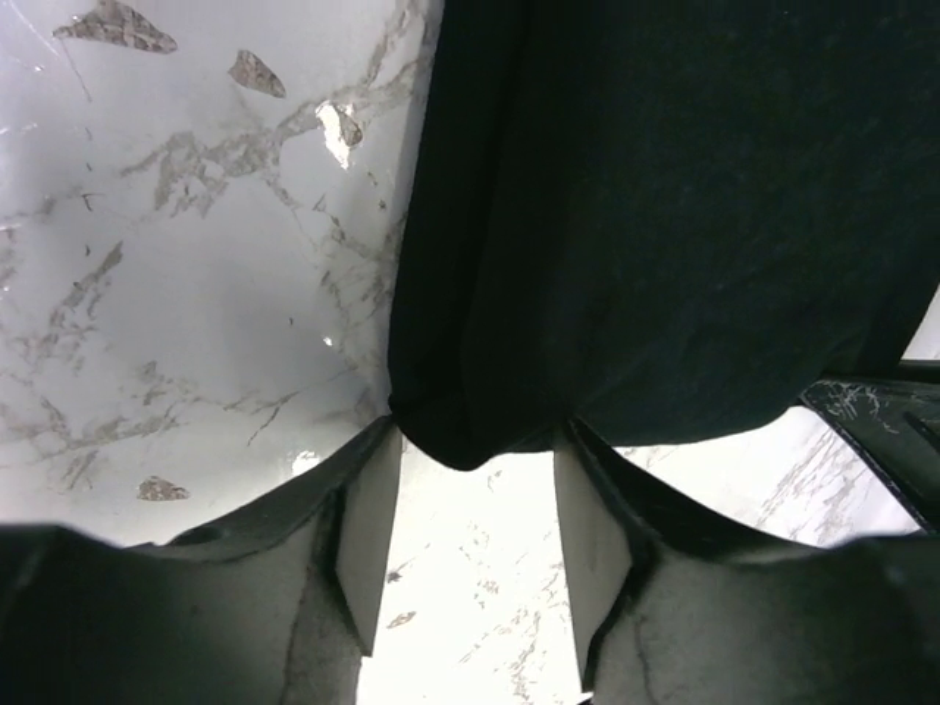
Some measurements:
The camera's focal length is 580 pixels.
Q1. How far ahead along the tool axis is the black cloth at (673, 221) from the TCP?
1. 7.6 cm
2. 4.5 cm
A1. 2

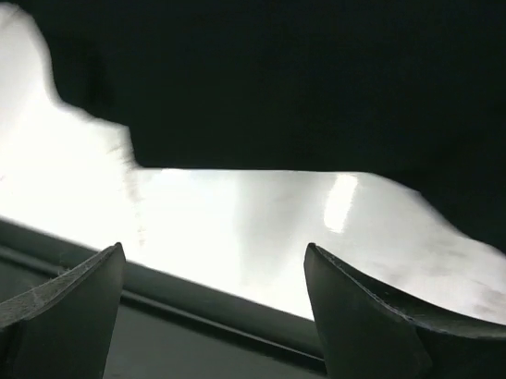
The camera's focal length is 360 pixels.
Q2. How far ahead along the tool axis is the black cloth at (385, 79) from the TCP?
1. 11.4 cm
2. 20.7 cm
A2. 1

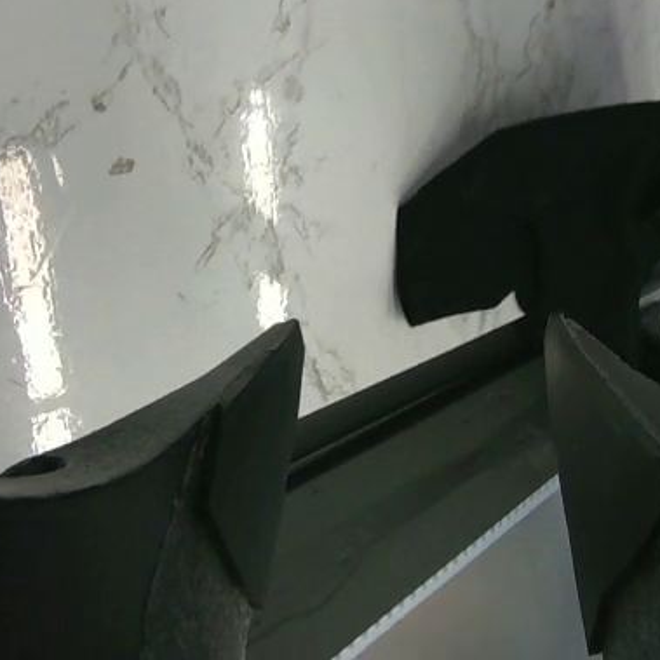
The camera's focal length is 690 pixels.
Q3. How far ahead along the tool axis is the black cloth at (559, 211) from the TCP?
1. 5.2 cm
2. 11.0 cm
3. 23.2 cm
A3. 3

